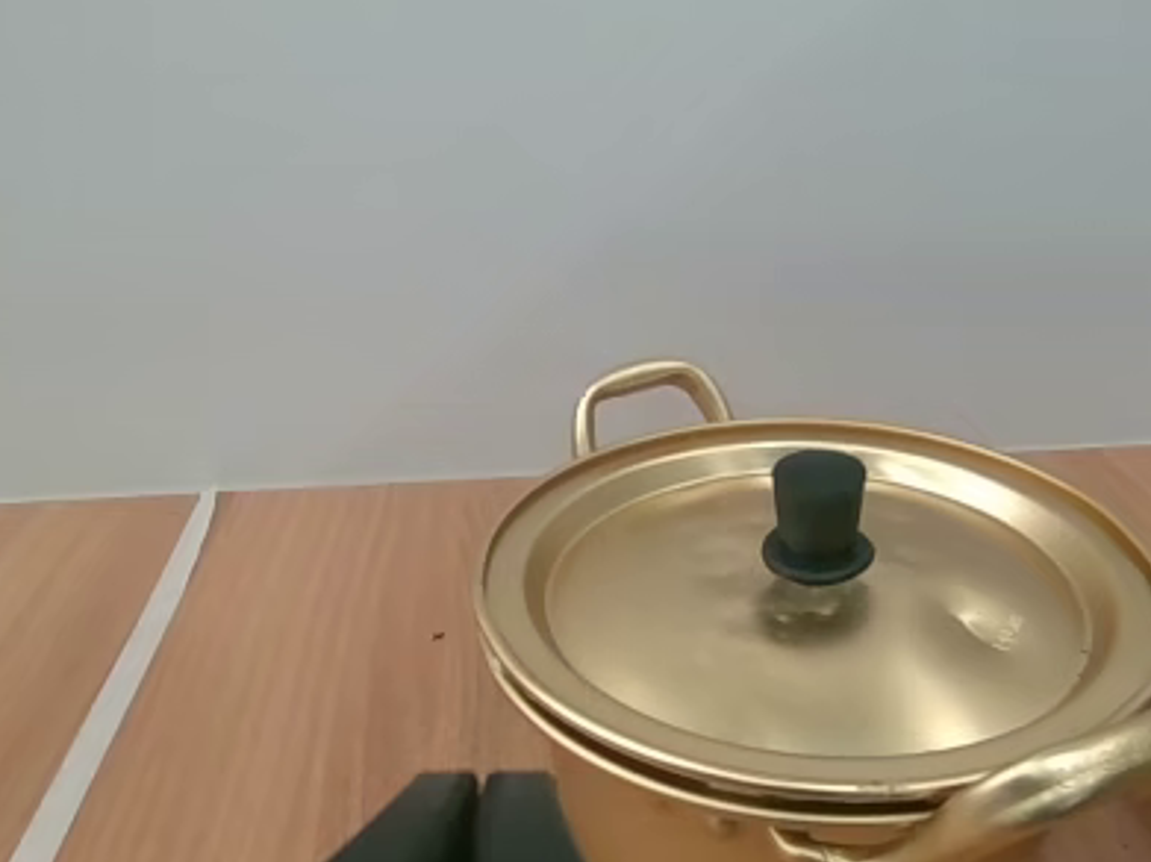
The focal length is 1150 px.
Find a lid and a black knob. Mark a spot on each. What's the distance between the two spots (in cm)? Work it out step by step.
Lid: pixel (805, 610), depth ≈ 26.8 cm
Black knob: pixel (816, 545), depth ≈ 27.6 cm
Offset across the image ≈ 1.6 cm
Depth offset = 27.6 - 26.8 = 0.8 cm
Total distance = √(offset across the image² + depth offset²) = √(1.6² + 0.8²) = 1.8 cm
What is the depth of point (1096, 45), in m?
0.414
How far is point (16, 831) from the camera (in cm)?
32.2
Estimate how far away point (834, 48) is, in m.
0.412
